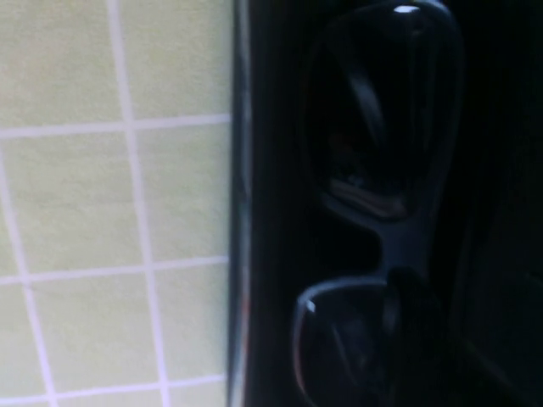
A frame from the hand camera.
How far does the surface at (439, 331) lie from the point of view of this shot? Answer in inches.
I'd say 3.3 inches.

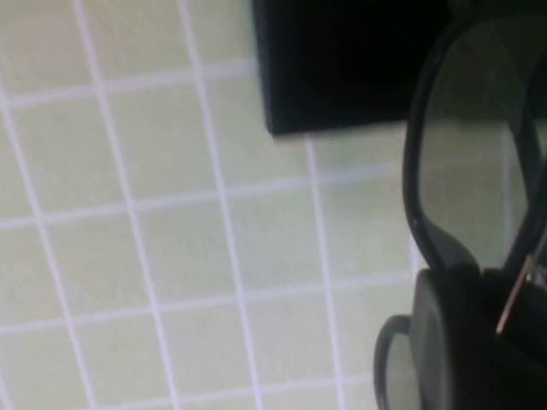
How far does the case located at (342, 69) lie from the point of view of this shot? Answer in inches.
I'd say 7.3 inches.

